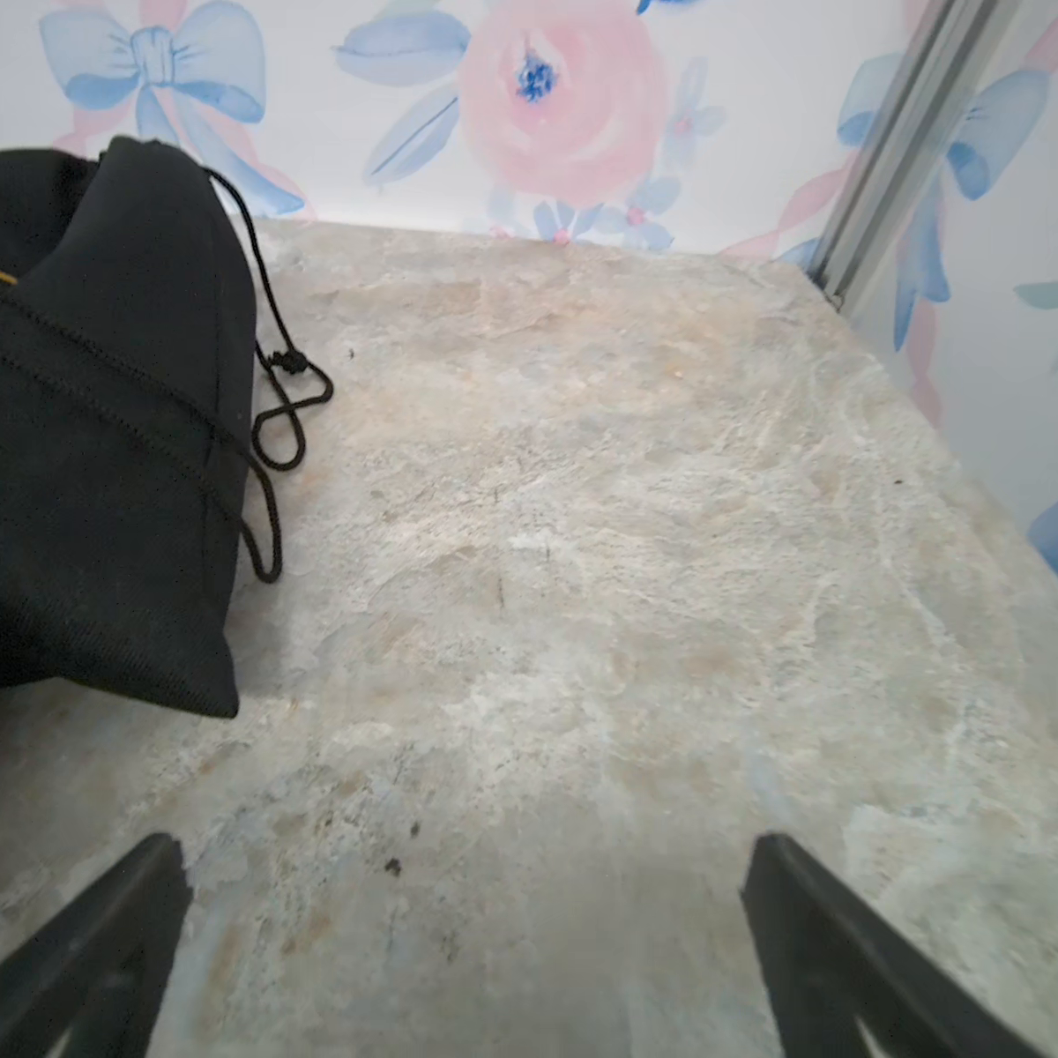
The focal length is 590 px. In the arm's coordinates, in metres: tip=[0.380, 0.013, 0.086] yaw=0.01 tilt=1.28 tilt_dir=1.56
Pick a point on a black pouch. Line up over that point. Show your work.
Black pouch: at (77, 412)
Spot straight below the gripper: (451, 987)
Offset right in the image ≈ -0.110 m
Offset up in the image ≈ 0.104 m
Image right, in the arm's axes = (cos(yaw), sin(yaw)) = (cos(0.01), sin(0.01)) = (1.000, 0.010)
Image up, in the arm's axes = (-sin(yaw), cos(yaw)) = (-0.010, 1.000)
Move = offset right × image right + offset up × image up = -0.110 × (1.000, 0.010) + 0.104 × (-0.010, 1.000) = (-0.111, 0.103) m
Goal = tip + move = (0.380, 0.013) + (-0.111, 0.103) = (0.269, 0.116) m
Length of the move = √((-0.111)² + 0.103²) = 0.151 m
Lined up already (within 0.02 m)? 0.151 ≥ 0.02, so no
